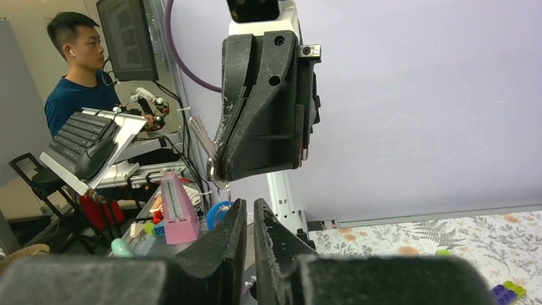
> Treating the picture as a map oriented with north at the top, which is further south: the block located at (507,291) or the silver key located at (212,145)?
the block
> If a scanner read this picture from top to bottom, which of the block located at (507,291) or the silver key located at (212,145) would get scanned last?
the block
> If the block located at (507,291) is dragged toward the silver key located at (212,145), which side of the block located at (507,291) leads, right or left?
left
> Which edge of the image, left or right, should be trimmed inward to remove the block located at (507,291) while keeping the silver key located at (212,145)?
right
